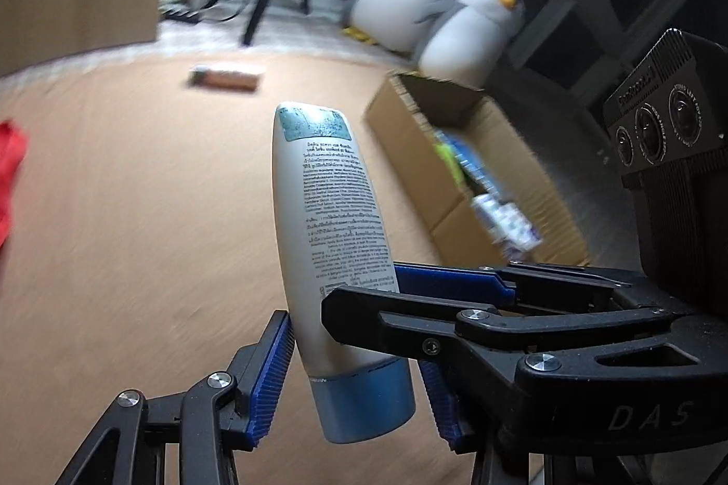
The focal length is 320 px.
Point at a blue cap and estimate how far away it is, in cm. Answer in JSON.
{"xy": [366, 404], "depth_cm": 10.2}
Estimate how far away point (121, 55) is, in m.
0.25
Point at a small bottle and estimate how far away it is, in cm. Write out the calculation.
Pixel: (328, 221)
Endpoints: (283, 279), (391, 258)
Apparent size = √((391 − 283)² + (279 − 258)²) = 110 px
Real size ≈ 4.2 cm
Distance = focal length × real size / apparent size = 320 × 4.2 / 110 = 12.2 cm
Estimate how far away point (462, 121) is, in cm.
40.6
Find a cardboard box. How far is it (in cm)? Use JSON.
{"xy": [409, 106], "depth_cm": 27.0}
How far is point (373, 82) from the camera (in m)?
0.39
